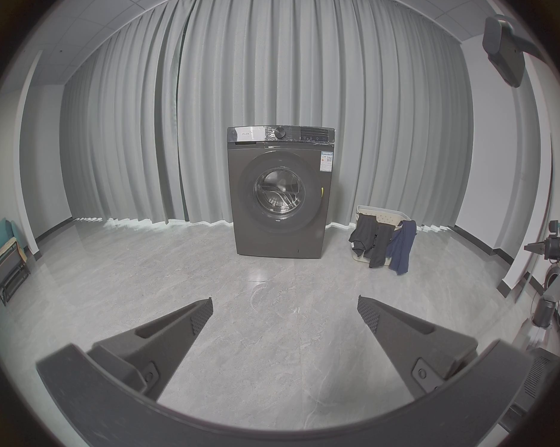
By my estimate, pixel (359, 111) is 110.8 centimeters from the camera.
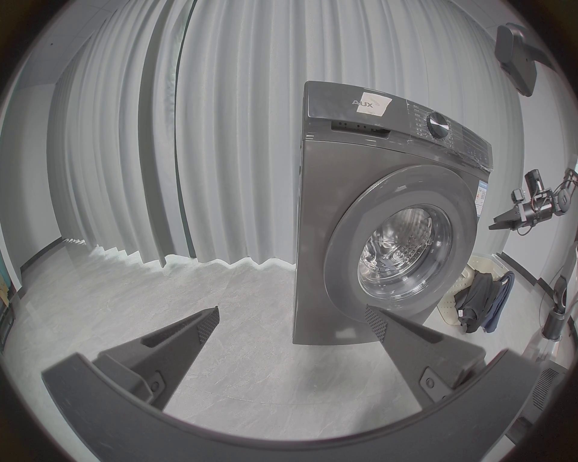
By my estimate, pixel (246, 251) is 109.5 centimeters from the camera.
